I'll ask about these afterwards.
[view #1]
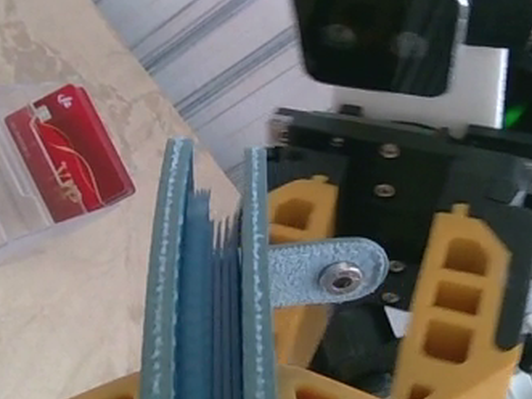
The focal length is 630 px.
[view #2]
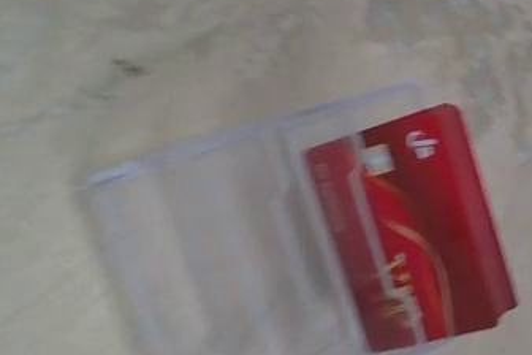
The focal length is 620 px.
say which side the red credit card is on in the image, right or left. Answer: right
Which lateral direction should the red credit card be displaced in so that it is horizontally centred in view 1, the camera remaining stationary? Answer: right
